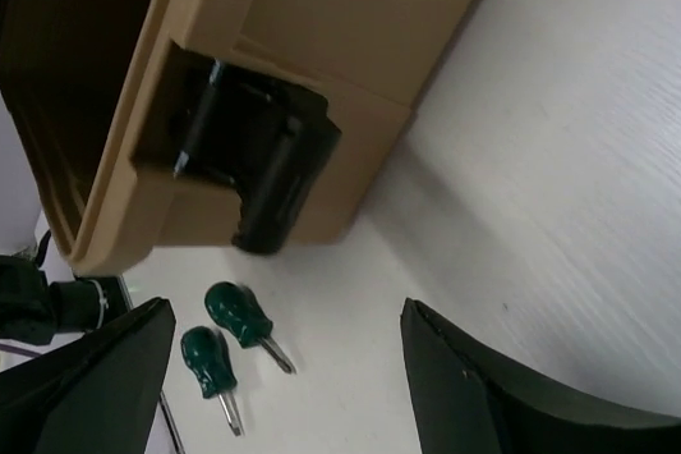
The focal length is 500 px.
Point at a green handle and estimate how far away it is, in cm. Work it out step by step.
Position in the image: (203, 345)
Edge pixels: (195, 327), (220, 393)
Apparent span = √((220 − 195)² + (393 − 327)²) = 71 px
Actual span ≈ 5.9 cm
Distance = focal length × actual span ÷ apparent span = 500 × 5.9 ÷ 71 = 41.5 cm
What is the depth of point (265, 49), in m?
0.202
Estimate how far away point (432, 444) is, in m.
0.116
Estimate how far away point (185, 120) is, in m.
0.182
